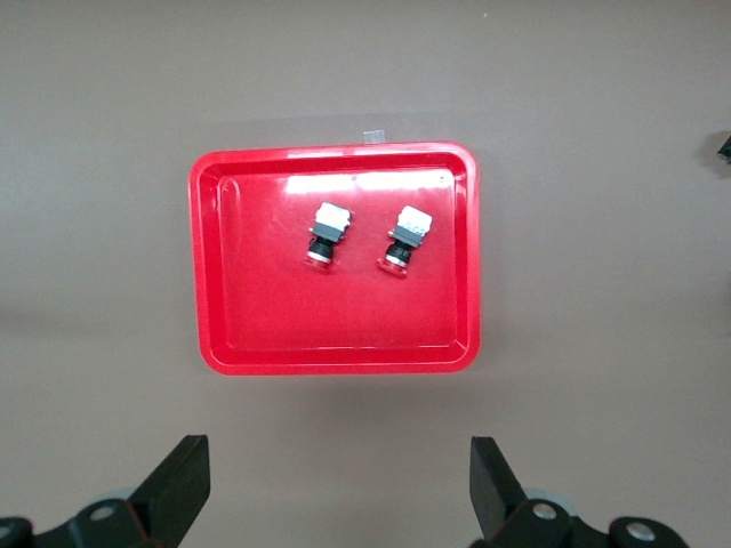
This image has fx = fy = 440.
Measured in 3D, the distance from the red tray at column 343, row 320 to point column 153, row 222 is 26.2cm.
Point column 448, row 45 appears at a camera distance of 50.3cm.
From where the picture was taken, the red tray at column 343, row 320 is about 54.1cm away.
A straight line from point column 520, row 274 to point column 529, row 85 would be 21.8cm long.
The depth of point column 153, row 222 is 54.0cm.
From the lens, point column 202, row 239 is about 51.1cm away.
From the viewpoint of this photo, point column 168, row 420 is 56.6cm away.
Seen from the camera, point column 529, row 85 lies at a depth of 50.2cm.
